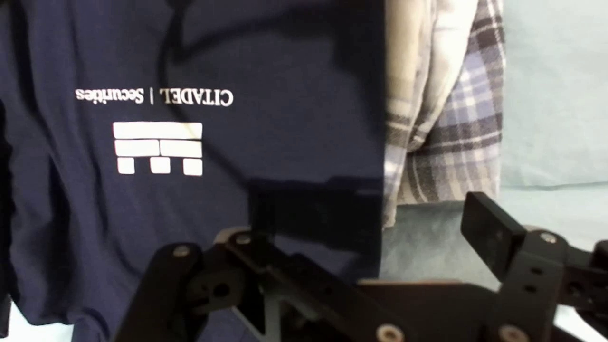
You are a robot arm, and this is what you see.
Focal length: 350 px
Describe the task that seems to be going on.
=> The robot seems to be handling clothes, perhaps folding or sorting them.
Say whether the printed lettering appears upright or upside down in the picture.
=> The printed lettering appears upside down.
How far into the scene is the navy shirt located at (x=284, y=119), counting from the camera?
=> Roughly 16.8 cm from the viewpoint.
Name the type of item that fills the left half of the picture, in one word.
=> Shirt
